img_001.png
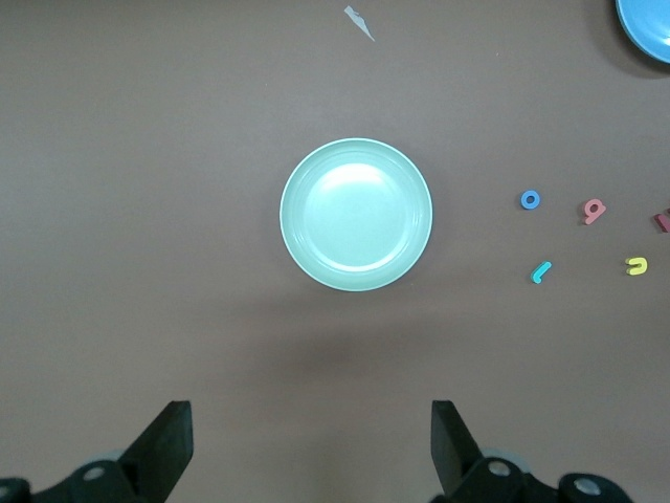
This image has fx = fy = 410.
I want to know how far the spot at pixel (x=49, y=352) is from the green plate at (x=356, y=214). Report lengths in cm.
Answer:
Straight-line distance, the spot at pixel (x=49, y=352) to the green plate at (x=356, y=214): 48.6 centimeters.
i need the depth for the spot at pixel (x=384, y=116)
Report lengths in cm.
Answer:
In this image, the depth of the spot at pixel (x=384, y=116) is roughly 53.3 centimeters.
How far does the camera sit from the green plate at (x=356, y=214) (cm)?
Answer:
From the lens, the green plate at (x=356, y=214) is about 54.6 centimeters away.
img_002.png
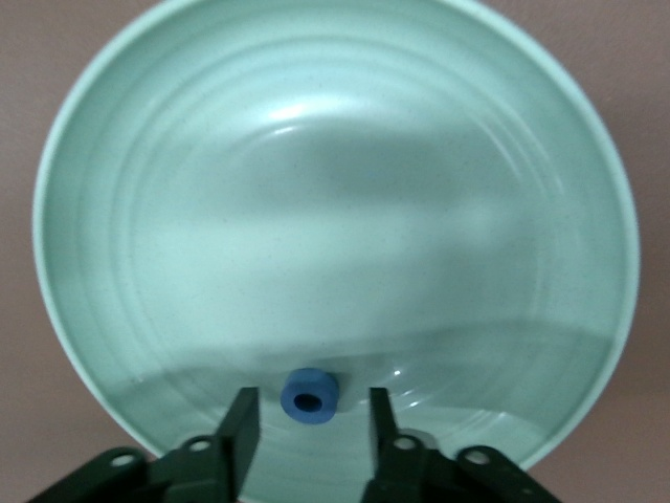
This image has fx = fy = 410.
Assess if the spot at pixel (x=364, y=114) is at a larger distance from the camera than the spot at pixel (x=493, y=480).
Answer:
Yes.
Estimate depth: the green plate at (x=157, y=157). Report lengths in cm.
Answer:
The green plate at (x=157, y=157) is at a depth of 13.9 centimeters.
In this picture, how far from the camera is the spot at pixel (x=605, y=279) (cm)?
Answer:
Judging by eye, the spot at pixel (x=605, y=279) is 12.7 centimeters from the camera.
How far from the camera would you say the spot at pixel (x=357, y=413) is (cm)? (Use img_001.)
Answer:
The z-distance from the camera to the spot at pixel (x=357, y=413) is 59.1 centimeters.
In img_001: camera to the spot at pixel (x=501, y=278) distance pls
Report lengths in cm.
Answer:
From the lens, the spot at pixel (x=501, y=278) is about 56.2 centimeters away.
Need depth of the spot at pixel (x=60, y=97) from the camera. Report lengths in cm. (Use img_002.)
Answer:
The depth of the spot at pixel (x=60, y=97) is 14.4 centimeters.
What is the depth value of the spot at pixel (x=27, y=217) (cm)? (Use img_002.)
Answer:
The camera is separated from the spot at pixel (x=27, y=217) by 16.2 centimeters.
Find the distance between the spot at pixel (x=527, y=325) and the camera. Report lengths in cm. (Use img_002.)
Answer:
The depth of the spot at pixel (x=527, y=325) is 14.8 centimeters.
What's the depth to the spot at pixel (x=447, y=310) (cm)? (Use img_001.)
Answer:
The distance between the lens and the spot at pixel (x=447, y=310) is 56.8 centimeters.
